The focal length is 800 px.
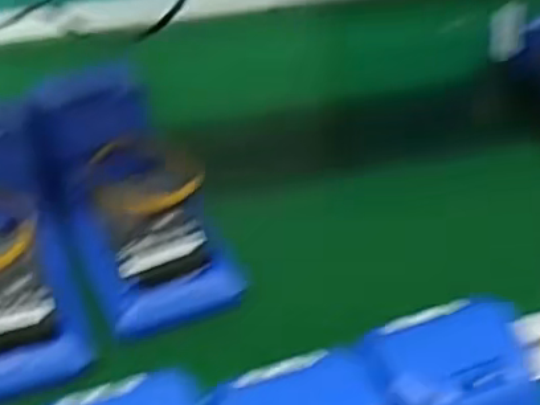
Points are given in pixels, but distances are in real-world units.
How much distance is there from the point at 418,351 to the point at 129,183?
22.6 centimetres

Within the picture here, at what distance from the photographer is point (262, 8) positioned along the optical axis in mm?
799

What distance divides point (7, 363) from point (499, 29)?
0.472 metres

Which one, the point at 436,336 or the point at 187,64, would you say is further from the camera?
the point at 187,64

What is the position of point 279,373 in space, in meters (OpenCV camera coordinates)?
(0.005, 0.082, 0.381)

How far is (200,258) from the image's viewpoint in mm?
483

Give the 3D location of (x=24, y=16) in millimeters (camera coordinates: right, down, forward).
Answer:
(-214, -162, 690)

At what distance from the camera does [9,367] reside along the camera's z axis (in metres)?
0.426

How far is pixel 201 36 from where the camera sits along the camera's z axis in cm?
79.4

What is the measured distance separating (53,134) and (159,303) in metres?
0.159

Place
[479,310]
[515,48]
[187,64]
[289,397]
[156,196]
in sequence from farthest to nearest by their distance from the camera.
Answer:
[187,64]
[515,48]
[156,196]
[479,310]
[289,397]

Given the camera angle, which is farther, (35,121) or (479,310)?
(35,121)

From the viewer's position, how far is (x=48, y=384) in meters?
0.431

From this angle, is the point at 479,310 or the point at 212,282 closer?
the point at 479,310

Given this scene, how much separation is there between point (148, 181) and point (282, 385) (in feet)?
0.644

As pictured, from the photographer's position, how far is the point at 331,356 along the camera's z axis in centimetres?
38.6

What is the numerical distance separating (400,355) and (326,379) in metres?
0.039

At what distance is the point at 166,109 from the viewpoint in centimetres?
80.5

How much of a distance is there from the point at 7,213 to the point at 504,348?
1.037 ft

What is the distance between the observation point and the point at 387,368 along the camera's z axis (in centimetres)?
38.2

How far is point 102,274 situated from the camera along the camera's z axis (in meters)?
0.478

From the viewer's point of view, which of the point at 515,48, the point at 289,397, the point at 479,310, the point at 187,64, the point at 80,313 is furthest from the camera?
the point at 187,64

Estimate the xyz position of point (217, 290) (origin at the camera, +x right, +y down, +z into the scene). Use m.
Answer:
(-0.031, 0.052, 0.472)
